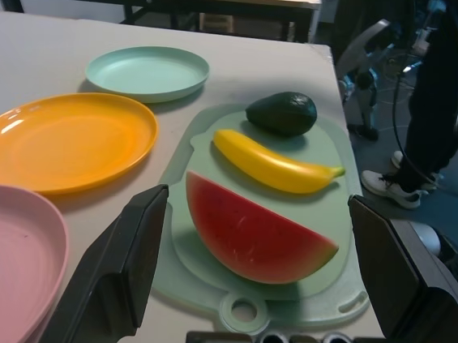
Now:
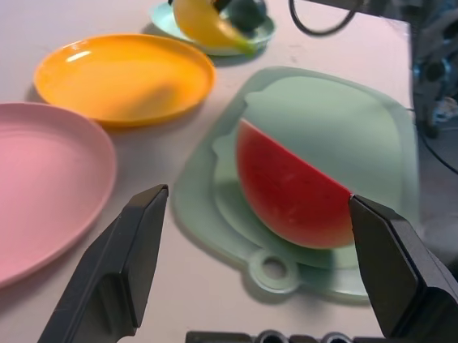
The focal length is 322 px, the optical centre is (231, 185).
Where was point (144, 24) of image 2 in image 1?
[80, 83]
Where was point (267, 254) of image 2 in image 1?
[235, 297]
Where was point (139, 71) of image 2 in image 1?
[81, 131]
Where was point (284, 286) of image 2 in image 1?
[255, 327]
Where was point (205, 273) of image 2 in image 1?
[177, 331]
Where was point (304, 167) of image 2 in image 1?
[254, 208]
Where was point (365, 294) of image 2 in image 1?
[335, 318]
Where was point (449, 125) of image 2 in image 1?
[385, 126]
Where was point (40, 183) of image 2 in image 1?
out of view
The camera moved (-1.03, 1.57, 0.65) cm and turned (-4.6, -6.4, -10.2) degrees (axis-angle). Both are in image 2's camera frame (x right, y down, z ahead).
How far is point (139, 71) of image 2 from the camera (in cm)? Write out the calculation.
Match in image 1: (81, 131)
Lens distortion: small
With the camera's turn undone = (81, 131) rotated by (4.6, 6.4, 10.2) degrees = (134, 85)
Parallax in y = 85 − 71 = 14 px
Pixels from centre = 85 − 185 = -100 px
Depth = (focal length × move down − pixels from centre × move ahead) / parallax = (322 × 1.57 − (-100) × 0.65) / 14 = (505.54 − (-65)) / 14 = 570.54 / 14 = 40.8 cm
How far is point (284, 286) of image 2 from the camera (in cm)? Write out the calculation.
Match in image 1: (255, 327)
Lens distortion: small
With the camera's turn undone = (255, 327) rotated by (4.6, 6.4, 10.2) degrees = (267, 304)
Parallax in y = 304 − 286 = 18 px
Pixels from centre = 304 − 185 = 119 px
Depth = (focal length × move down − pixels from centre × move ahead) / parallax = (322 × 1.57 − 119 × 0.65) / 18 = (505.54 − 77.35) / 18 = 428.19 / 18 = 23.8 cm
